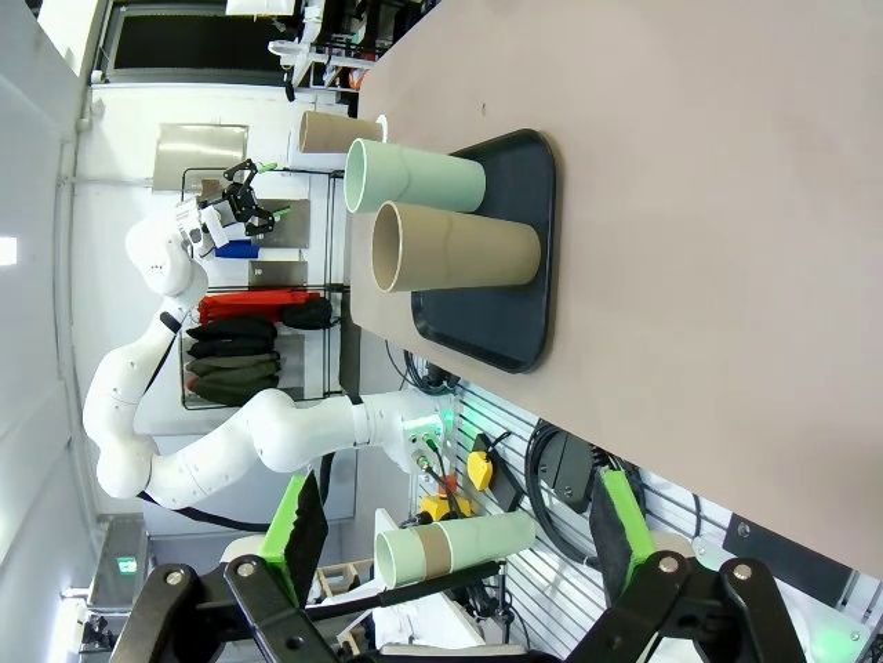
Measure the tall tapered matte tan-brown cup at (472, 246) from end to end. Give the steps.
Real size ≈ 17.0 cm
Edge pixels: (373, 246), (540, 246)
Apparent size = 540 - 373 = 167 px
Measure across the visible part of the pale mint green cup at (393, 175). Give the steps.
Real size ≈ 17.0 cm
Edge pixels: (345, 175), (483, 175)
Apparent size = 483 - 345 = 138 px
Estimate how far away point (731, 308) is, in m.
0.309
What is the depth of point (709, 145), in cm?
31.1
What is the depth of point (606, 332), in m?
0.426
